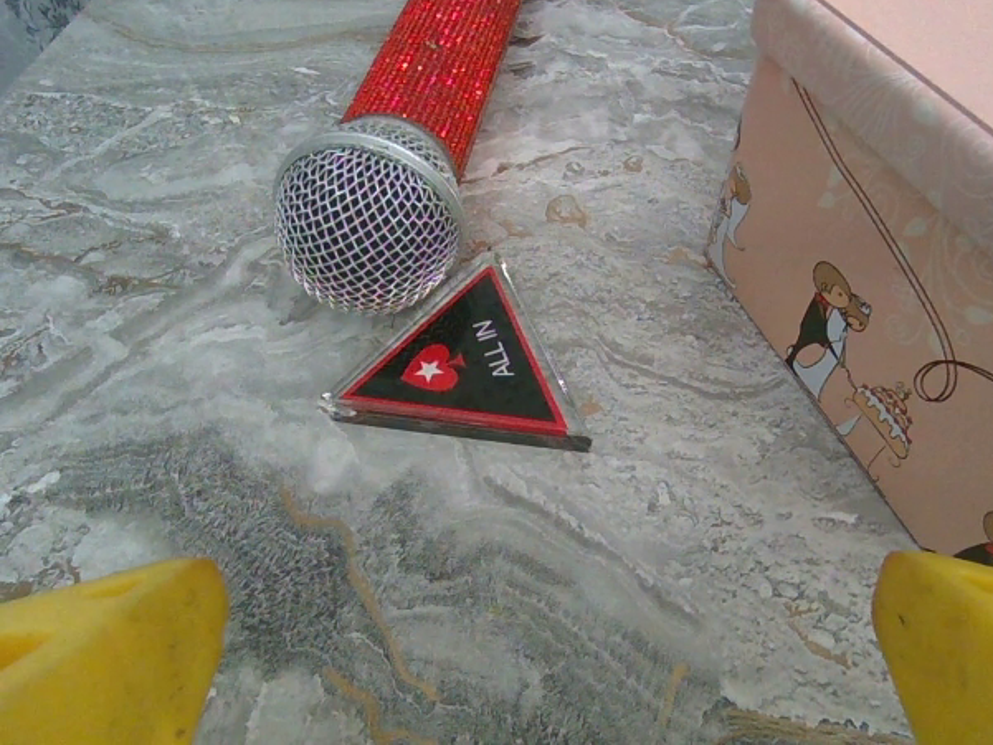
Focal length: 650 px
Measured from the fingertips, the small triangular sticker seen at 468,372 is 84 mm away.
